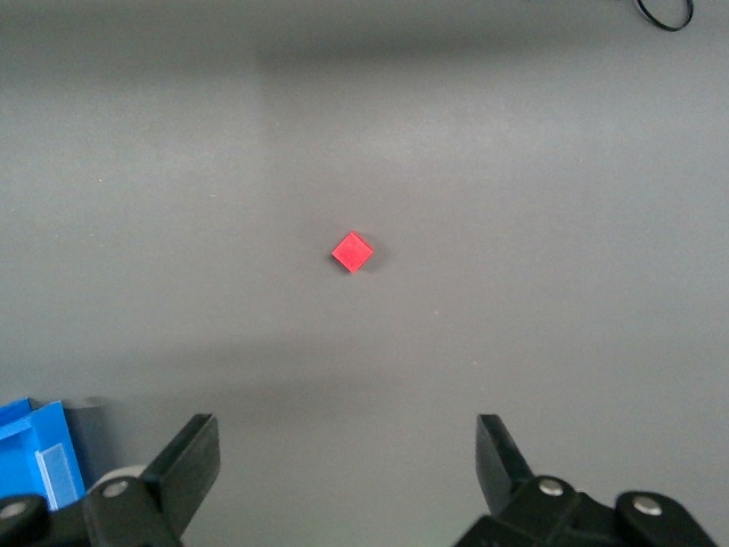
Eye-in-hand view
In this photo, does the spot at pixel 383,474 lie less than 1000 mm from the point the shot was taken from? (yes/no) Yes
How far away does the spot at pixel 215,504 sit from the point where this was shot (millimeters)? About 611 mm
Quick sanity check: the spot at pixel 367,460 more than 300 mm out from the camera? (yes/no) Yes
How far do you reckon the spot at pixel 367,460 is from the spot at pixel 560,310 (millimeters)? About 331 mm
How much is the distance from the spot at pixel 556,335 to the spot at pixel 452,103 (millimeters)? About 329 mm
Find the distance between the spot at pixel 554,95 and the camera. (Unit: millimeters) About 539 mm
